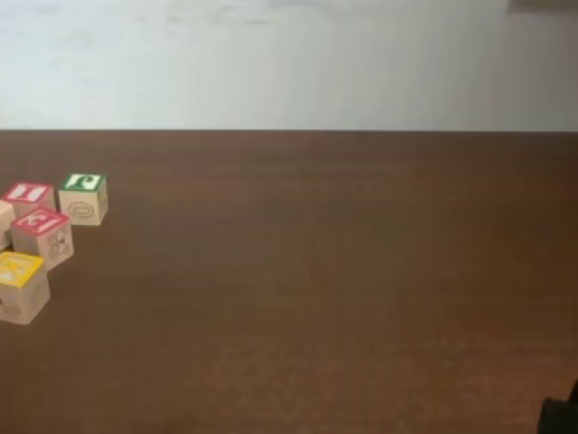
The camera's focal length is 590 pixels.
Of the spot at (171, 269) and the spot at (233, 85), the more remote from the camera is the spot at (233, 85).
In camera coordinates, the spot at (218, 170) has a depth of 54 centimeters.
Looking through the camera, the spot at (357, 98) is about 63 centimeters away.
